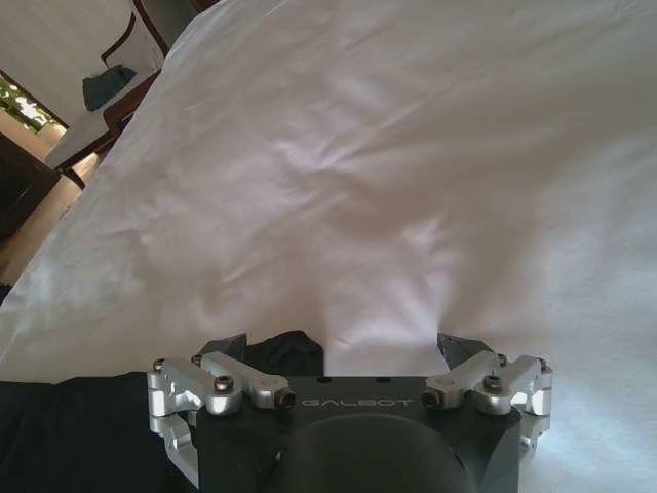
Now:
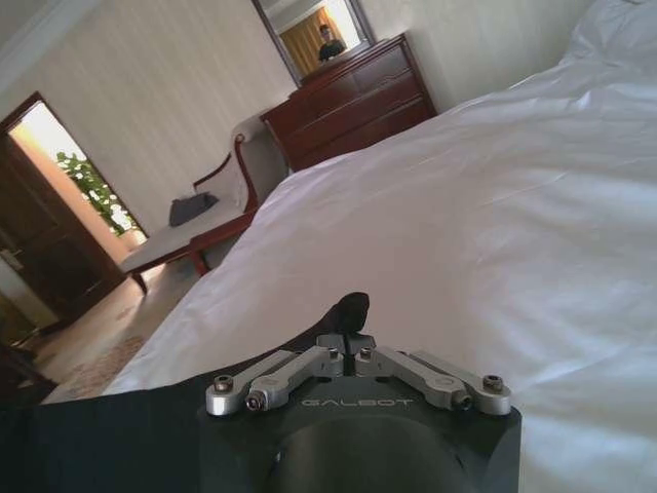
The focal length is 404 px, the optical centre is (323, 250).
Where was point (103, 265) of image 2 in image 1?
[29, 166]
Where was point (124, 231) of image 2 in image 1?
[41, 127]
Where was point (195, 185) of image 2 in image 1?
[104, 57]
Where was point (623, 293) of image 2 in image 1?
[464, 34]
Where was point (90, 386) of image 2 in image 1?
hidden
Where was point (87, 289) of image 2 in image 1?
[20, 194]
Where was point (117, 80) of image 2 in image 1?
out of view
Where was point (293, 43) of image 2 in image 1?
out of view
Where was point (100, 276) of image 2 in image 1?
[30, 179]
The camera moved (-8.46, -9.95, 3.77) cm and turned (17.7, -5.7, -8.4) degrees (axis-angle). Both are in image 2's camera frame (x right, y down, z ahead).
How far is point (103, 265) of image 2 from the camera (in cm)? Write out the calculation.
Match in image 1: (29, 166)
Lens distortion: small
With the camera's turn undone = (29, 166) rotated by (-17.7, 5.7, 8.4) degrees = (99, 258)
Shift in y = 258 - 265 = -7 px, too small to triangulate
Depth ~ 459.0 cm
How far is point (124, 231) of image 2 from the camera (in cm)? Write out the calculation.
Match in image 1: (41, 127)
Lens distortion: small
With the camera's turn undone = (41, 127) rotated by (-17.7, 5.7, 8.4) degrees = (120, 226)
Shift in y = 226 - 231 = -5 px, too small to triangulate
Depth ~ 501.7 cm
